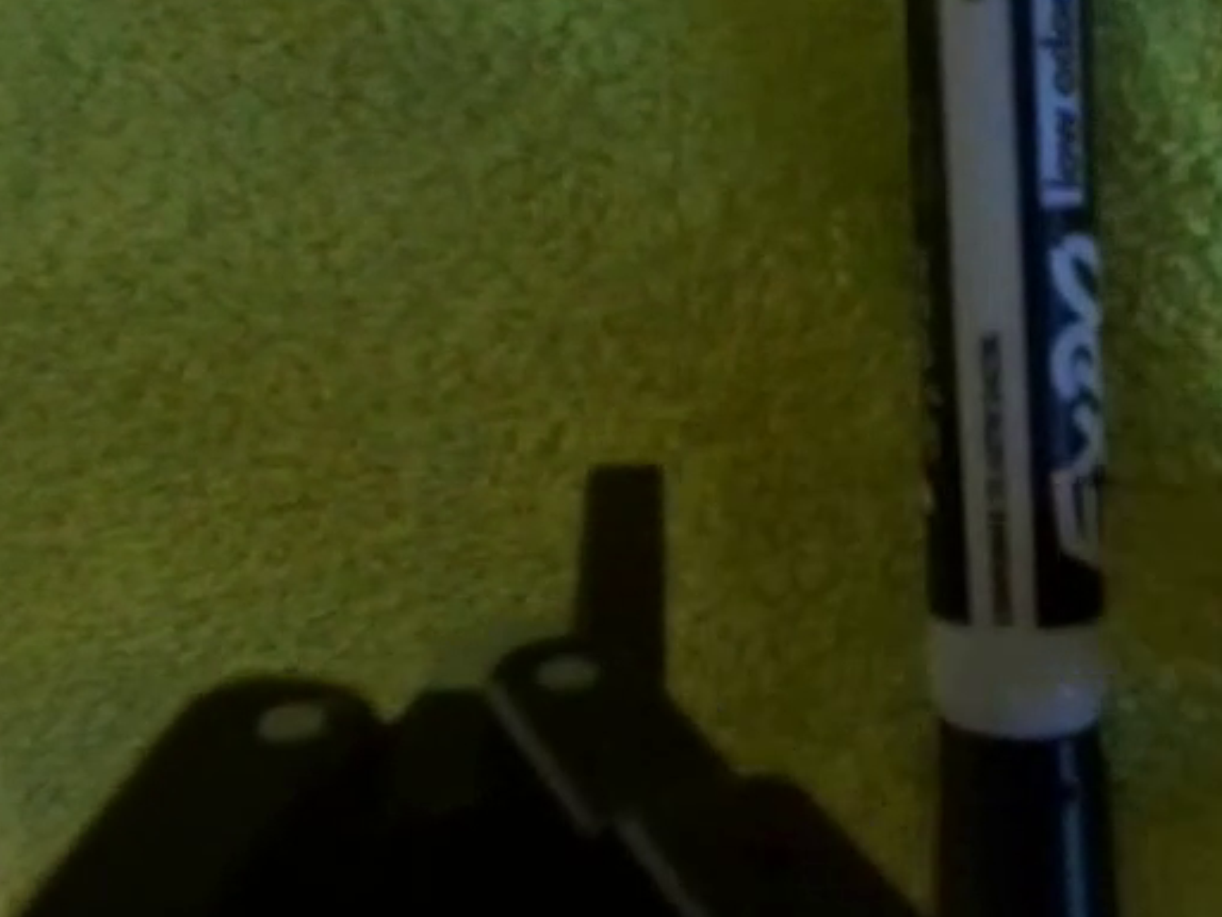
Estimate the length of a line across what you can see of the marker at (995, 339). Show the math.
True size ≈ 1.7 cm
Edges: (924, 342), (1101, 337)
Apparent size = sqrt((1101 - 924)^2 + (342 - 337)^2) = 177 px
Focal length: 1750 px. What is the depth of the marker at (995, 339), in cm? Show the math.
Distance = focal length * true size / apparent size = 1750 * 1.7 / 177 = 16.8 cm
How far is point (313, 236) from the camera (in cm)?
20.6
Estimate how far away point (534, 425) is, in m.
0.201
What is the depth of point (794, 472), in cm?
19.2
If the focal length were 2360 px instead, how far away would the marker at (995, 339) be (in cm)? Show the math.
Distance = focal length * true size / apparent size = 2360 * 1.7 / 177 = 22.7 cm
